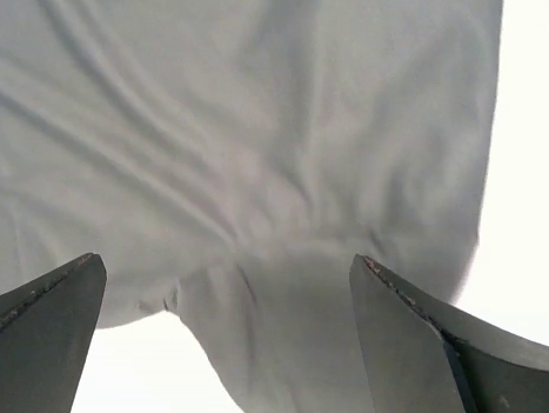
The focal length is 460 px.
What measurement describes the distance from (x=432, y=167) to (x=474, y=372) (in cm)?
18.1

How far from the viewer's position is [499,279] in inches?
9.53

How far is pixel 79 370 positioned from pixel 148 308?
0.171 metres

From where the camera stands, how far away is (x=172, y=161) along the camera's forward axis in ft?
0.900

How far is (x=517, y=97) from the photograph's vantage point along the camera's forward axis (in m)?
0.230

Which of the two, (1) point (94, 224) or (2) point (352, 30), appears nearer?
(2) point (352, 30)

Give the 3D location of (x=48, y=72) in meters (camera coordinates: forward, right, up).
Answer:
(0.286, -0.144, 0.086)

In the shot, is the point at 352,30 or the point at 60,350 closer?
the point at 60,350

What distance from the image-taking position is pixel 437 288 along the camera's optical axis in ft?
0.815

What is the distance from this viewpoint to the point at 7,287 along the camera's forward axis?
315mm

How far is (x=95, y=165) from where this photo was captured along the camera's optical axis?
0.939 feet

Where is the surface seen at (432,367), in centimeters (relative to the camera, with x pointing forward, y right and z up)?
(9.0, 3.0, -3.1)

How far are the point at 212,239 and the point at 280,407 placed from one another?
0.111 metres

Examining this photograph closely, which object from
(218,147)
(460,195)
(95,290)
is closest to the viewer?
(95,290)

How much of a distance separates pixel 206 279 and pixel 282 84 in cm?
12.3

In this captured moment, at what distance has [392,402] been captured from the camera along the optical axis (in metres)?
0.112

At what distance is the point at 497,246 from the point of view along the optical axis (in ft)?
0.788
